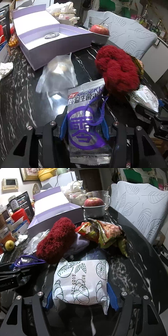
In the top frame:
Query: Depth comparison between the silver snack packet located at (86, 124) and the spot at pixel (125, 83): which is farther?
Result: The spot at pixel (125, 83).
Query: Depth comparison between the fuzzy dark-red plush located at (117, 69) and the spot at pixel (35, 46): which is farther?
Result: The spot at pixel (35, 46).
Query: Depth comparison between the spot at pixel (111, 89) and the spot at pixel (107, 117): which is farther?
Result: The spot at pixel (111, 89).
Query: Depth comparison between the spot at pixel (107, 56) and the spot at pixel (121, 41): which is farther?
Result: The spot at pixel (121, 41).
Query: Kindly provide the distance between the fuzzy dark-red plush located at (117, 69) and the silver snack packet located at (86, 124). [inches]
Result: Around 4in.
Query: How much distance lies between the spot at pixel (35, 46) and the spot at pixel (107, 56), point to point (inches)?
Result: Around 10in.
